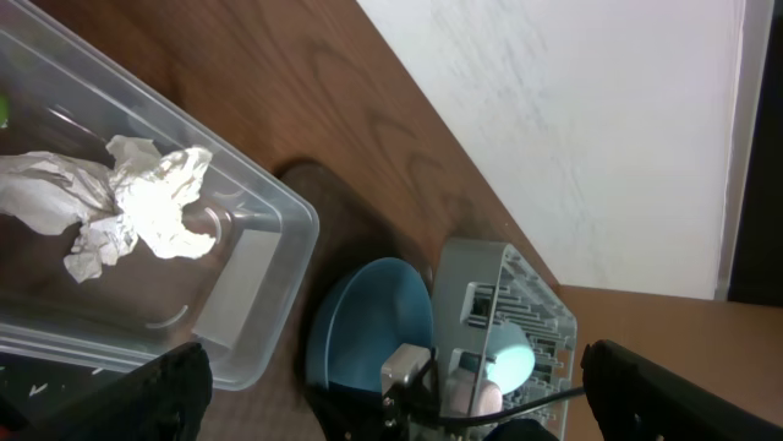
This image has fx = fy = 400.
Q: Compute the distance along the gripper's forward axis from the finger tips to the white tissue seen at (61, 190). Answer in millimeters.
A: 135 mm
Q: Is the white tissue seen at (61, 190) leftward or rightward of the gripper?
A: left
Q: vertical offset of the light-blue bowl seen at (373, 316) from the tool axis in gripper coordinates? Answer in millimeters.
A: down by 245 mm
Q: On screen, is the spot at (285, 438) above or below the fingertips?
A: below
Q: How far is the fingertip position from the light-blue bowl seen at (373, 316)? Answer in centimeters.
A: 39.9 cm
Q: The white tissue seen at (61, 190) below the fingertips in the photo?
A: no
